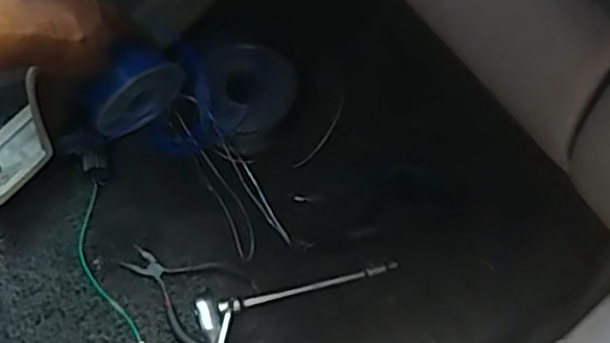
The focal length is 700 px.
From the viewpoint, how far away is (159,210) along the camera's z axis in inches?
26.38

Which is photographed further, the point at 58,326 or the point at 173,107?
the point at 173,107

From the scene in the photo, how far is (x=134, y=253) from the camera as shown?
0.65 m

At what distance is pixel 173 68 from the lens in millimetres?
666

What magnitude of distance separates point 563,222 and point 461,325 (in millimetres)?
127

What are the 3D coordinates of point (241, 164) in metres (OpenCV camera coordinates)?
(-0.062, -0.007, 0.675)

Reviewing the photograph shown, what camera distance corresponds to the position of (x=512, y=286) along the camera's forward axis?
615 millimetres

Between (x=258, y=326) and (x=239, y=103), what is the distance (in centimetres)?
21.1

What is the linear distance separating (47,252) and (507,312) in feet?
1.39

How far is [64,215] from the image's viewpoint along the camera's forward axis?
671mm

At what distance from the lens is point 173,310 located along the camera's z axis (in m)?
0.63

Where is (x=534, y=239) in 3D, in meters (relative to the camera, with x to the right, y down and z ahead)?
(0.202, 0.060, 0.621)

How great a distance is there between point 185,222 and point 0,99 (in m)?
0.25

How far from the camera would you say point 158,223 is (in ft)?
2.19

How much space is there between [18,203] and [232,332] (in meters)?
0.25

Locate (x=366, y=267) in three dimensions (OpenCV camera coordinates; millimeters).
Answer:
(57, 88, 646)

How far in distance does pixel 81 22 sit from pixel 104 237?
22.7cm

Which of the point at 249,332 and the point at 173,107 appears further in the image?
the point at 173,107

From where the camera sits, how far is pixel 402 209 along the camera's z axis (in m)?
0.66

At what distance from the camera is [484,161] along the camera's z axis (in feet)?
2.16
